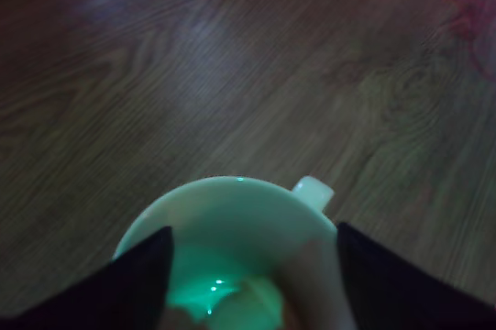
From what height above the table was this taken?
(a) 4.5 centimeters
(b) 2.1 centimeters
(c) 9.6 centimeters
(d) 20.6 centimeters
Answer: (d) 20.6 centimeters
